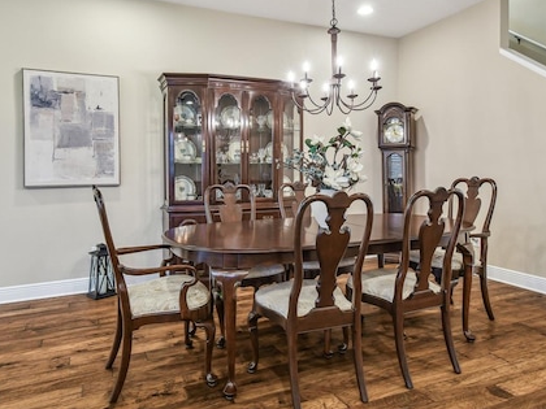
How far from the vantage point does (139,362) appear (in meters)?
2.36

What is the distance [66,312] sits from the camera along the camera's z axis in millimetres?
3211

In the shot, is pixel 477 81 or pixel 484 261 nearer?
pixel 484 261

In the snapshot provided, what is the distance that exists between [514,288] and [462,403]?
2.38 meters

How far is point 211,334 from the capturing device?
208 cm

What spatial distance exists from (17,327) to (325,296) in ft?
7.88

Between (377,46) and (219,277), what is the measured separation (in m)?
4.25

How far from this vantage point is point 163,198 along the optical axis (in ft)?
13.1

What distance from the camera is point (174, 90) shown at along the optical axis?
3650 mm

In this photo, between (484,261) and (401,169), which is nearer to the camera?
(484,261)

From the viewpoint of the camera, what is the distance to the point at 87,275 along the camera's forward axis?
375 cm

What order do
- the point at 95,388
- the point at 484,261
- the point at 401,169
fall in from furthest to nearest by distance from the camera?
the point at 401,169, the point at 484,261, the point at 95,388

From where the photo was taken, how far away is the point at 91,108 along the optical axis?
142 inches

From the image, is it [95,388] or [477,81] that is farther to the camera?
[477,81]

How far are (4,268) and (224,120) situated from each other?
2.42 metres

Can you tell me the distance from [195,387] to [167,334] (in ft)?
2.48

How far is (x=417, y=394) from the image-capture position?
6.77ft

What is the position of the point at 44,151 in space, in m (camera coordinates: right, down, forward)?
(-2.09, -0.49, 3.46)

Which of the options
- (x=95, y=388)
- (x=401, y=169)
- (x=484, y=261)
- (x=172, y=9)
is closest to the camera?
(x=95, y=388)

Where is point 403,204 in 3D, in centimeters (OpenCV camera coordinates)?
(164, -1, 500)

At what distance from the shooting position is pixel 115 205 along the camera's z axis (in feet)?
12.5

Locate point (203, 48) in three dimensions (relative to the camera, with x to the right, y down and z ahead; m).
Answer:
(-0.75, -1.68, 4.06)

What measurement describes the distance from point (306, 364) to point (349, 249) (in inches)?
30.3
